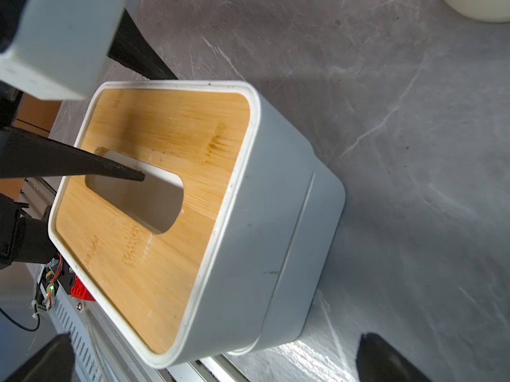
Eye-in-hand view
Question: Quick check: fingertips to the white box at pixel 303,246, along the approach axis, how far? (Unit: centimetres) Just the number.
Answer: 8.0

Question: To get my fingers lined up with the white box at pixel 303,246, which way and how far do I move sideways? (Unit: centimetres)
Answer: 5.2 right

